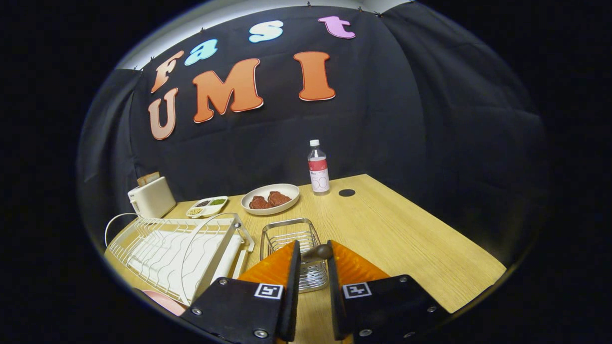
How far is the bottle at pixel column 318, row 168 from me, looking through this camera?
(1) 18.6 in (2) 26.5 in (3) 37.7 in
(1)

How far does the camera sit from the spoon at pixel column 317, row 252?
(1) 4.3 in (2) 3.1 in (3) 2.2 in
(1)

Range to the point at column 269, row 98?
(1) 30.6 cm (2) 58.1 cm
(2)

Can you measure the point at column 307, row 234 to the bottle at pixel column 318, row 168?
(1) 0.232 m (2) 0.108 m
(1)

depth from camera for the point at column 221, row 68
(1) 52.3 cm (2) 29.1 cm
(1)

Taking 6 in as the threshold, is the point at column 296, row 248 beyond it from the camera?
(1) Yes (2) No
(2)

